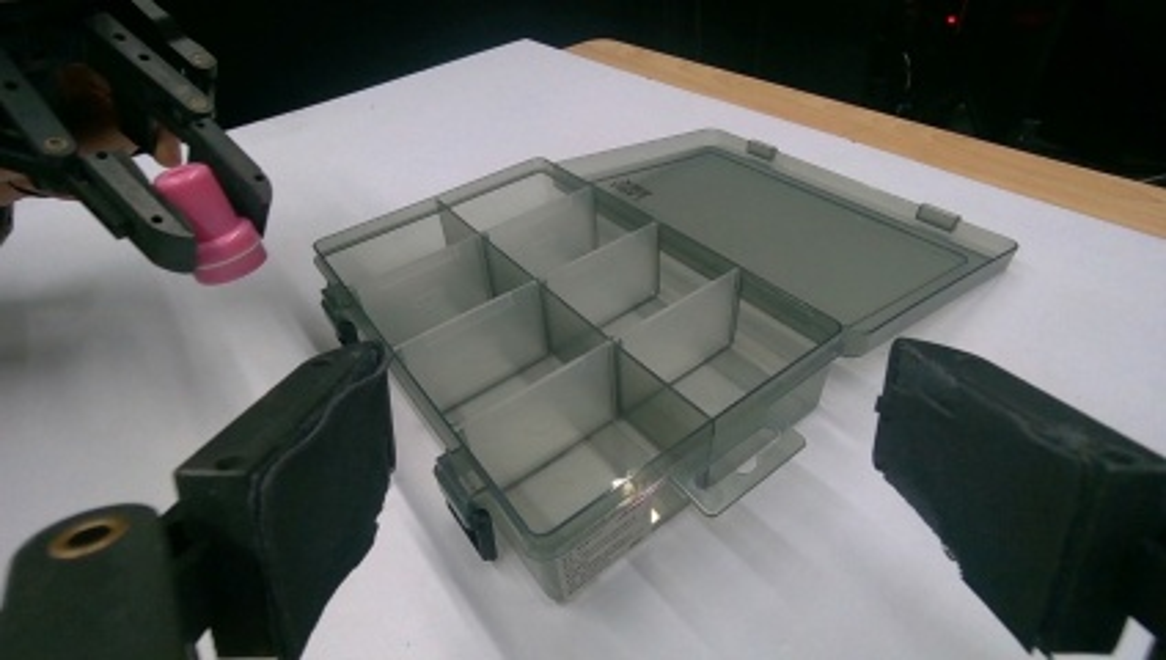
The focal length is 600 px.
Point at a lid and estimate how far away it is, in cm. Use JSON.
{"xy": [875, 254], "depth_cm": 30.5}
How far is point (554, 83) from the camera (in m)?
0.54
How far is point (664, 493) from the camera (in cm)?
19.0
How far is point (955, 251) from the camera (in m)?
0.30
